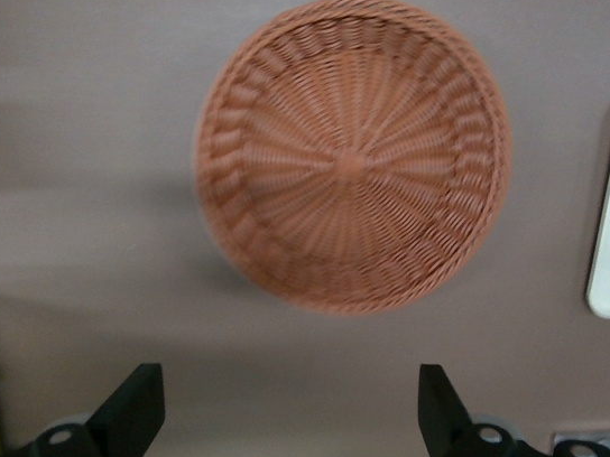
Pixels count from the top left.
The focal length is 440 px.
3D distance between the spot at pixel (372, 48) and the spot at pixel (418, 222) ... 180 mm
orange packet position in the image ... orange packet not visible
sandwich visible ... no
